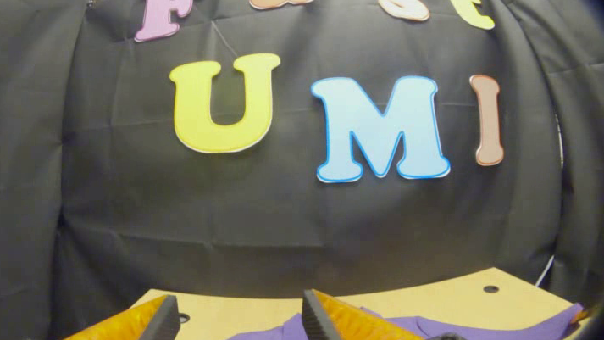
Seen from the camera, the point at (317,259) lies at a depth of 75.1 centimeters.
The image puts the point at (145,291) at a depth of 75.7 centimeters.
Out of the point at (69,153) and the point at (253,300), closest to the camera is the point at (253,300).
From where the picture was taken, the point at (7,187) is about 49.8 centimeters away.
The camera sees the point at (405,70) at a depth of 77.0 centimeters.
Between the point at (7,187) and the point at (145,291), the distance is 67.2 centimeters.
The point at (271,208) is at a depth of 76.4 centimeters.
